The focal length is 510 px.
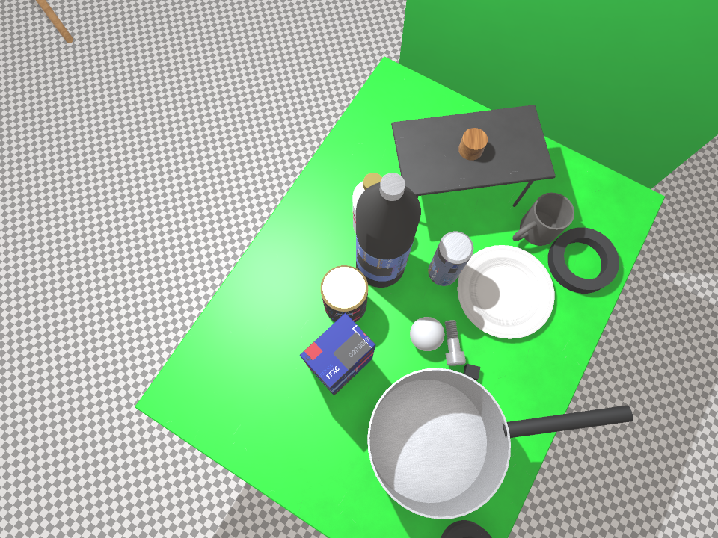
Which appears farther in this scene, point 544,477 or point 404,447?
point 544,477

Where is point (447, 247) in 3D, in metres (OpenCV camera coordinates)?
(0.135, -0.032, 0.781)

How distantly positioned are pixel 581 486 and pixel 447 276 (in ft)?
3.303

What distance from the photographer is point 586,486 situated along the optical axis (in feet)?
4.821

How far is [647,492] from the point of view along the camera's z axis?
4.810 feet

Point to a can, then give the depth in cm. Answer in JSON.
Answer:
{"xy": [450, 258], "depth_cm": 77.6}

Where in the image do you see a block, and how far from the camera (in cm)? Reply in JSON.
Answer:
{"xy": [472, 370], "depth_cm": 83.9}

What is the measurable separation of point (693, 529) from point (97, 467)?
170.1 centimetres

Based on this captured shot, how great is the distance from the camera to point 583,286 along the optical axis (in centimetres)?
87.8

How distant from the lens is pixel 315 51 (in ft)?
6.291

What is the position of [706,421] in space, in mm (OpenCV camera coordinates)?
(1035, 454, 1526)

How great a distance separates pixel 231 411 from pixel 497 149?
60.8cm

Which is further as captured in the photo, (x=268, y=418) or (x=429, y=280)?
(x=429, y=280)

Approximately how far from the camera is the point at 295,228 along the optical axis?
0.933 metres

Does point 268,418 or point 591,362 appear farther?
point 591,362

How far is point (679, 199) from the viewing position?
5.725 feet

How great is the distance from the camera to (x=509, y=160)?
827 mm

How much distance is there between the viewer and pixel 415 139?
32.96 inches

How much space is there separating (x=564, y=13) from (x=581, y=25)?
0.035 m
